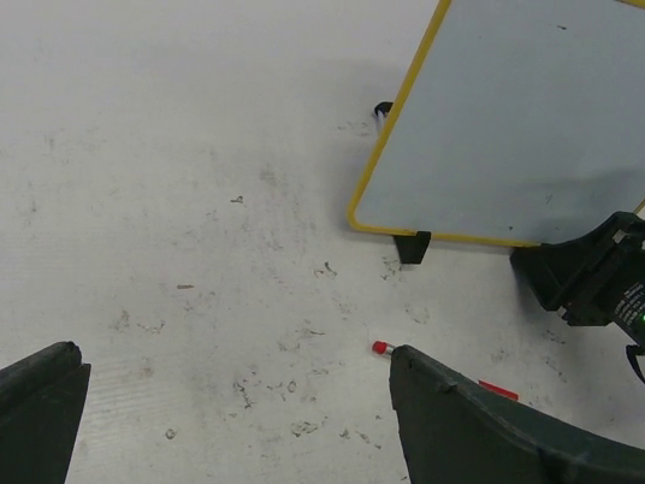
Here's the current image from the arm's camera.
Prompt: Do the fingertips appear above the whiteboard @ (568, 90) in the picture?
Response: No.

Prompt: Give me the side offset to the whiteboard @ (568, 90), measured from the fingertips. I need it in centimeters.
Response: Something like 23.1 centimeters right.

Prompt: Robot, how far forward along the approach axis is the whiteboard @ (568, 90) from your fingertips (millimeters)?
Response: About 271 millimeters, forward only.

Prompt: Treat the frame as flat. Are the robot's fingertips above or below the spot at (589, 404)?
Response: The robot's fingertips appear above the spot at (589, 404) in the frame.

